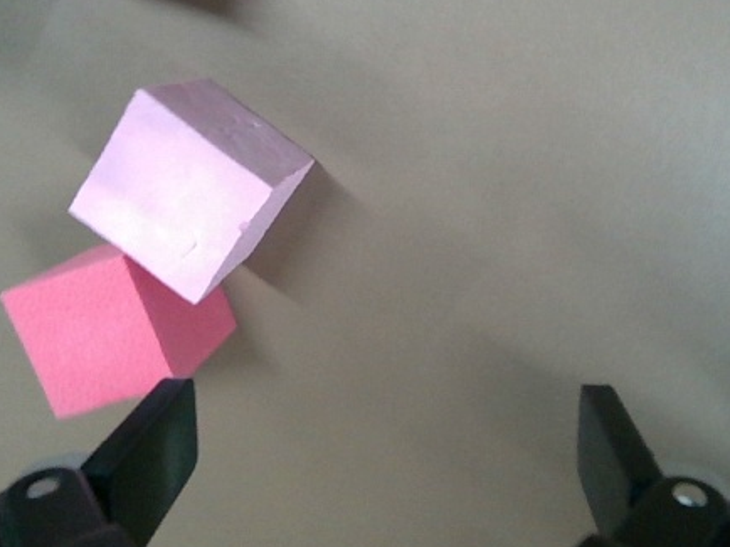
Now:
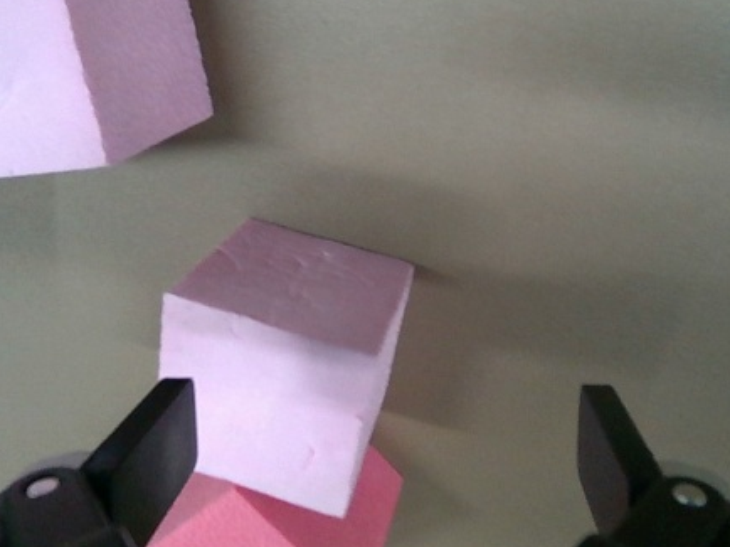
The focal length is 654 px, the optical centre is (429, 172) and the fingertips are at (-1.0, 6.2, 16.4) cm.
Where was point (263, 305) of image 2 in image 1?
[205, 127]
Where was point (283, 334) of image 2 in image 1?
[213, 149]
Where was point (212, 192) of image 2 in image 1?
[186, 47]
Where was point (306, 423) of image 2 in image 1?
[200, 221]
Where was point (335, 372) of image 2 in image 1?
[239, 190]
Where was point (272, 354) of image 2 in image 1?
[199, 162]
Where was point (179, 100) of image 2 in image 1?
out of view
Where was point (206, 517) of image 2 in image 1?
[88, 272]
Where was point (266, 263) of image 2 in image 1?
[212, 108]
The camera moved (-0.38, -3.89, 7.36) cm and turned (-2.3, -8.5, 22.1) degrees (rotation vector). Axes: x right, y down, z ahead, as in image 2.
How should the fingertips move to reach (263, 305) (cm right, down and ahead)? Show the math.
Same point in image 1: (205, 127)
Lens distortion: small
With the camera's turn undone = (205, 127) rotated by (2.3, 8.5, -22.1) degrees = (301, 170)
Parallax in y = 170 − 305 = -135 px
Pixels from centre = 170 − 172 = -2 px
Depth = (focal length × move down − pixels from centre × move ahead) ÷ parallax = (654 × (-3.89) − (-2) × 7.36) ÷ (-135) = (-2544.06 − (-14.72)) ÷ (-135) = -2529.34 ÷ (-135) = 18.7 cm
Right of the camera = (x − centre x) × depth ÷ focal length = (263 − 429) × 18.7 ÷ 654 = -4.7 cm
Down from the camera = (y − centre y) × depth ÷ focal length = (305 − 172) × 18.7 ÷ 654 = 3.8 cm
From the fingertips = (right, down, depth) − fingertips = (-4.7, 3.8, 18.7) − (-1.0, 6.2, 16.4) = (-3.7, -2.4, 2.3) cm
Would closing now pinch that exact spot? no
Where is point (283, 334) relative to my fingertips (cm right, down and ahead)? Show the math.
Same point in image 1: (213, 149)
Lens distortion: small
With the camera's turn undone = (213, 149) rotated by (2.3, 8.5, -22.1) degrees = (316, 187)
Parallax in y = 187 − 334 = -147 px
Pixels from centre = 187 − 172 = 15 px
Depth = (focal length × move down − pixels from centre × move ahead) ÷ parallax = (654 × (-3.89) − 15 × 7.36) ÷ (-147) = (-2544.06 − 110.4) ÷ (-147) = -2654.46 ÷ (-147) = 18.1 cm
Right of the camera = (x − centre x) × depth ÷ focal length = (283 − 429) × 18.1 ÷ 654 = -4.0 cm
Down from the camera = (y − centre y) × depth ÷ focal length = (334 − 172) × 18.1 ÷ 654 = 4.5 cm
From the fingertips = (right, down, depth) − fingertips = (-4.0, 4.5, 18.1) − (-1.0, 6.2, 16.4) = (-3.0, -1.7, 1.7) cm
Would closing now pinch that exact spot? no
